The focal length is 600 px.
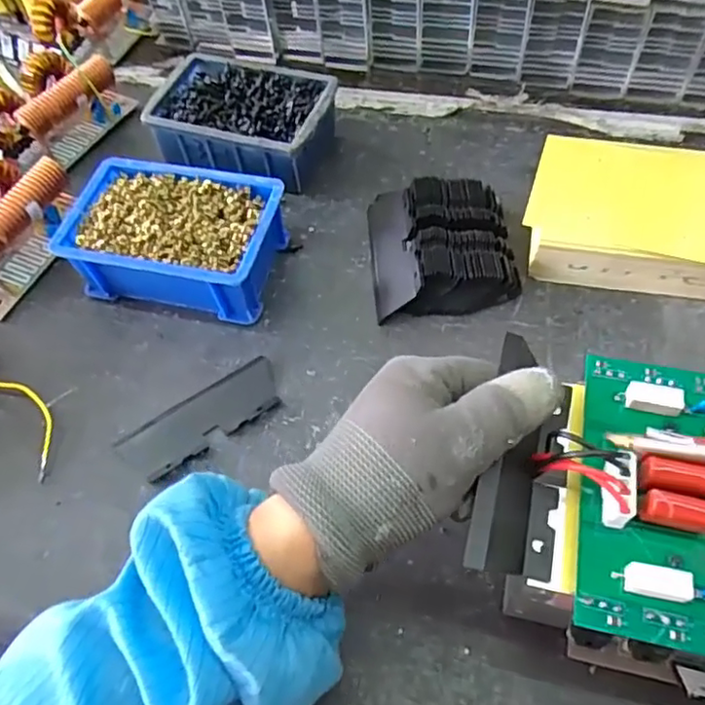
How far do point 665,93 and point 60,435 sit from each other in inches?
23.20

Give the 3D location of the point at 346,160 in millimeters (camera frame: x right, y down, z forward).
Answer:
(-6, -173, 538)

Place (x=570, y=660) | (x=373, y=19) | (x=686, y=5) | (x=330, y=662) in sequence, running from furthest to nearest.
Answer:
(x=373, y=19), (x=686, y=5), (x=570, y=660), (x=330, y=662)

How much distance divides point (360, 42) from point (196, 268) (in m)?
0.325

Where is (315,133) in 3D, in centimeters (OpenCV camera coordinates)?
(-3.1, -18.3, 50.2)

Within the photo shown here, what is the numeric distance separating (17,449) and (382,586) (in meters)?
0.253

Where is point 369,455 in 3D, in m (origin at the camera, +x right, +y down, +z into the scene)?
(0.007, 0.041, 0.241)

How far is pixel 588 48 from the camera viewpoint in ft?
1.765

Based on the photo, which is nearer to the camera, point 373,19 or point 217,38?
point 373,19

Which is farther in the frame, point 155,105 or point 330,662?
point 155,105

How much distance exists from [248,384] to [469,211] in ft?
0.678

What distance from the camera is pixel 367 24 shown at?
1.868 ft

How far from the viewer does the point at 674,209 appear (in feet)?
1.358

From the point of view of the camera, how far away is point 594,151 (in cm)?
45.3

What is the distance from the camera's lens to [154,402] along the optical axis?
40.8cm

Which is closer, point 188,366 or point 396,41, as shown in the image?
point 188,366

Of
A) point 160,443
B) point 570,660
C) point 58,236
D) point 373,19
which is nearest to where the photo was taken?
point 570,660

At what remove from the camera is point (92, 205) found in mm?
445

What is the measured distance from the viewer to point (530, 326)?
0.428 metres

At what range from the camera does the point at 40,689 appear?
234 millimetres

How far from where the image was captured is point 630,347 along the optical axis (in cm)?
41.5

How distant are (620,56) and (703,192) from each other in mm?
191

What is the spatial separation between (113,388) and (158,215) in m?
0.128
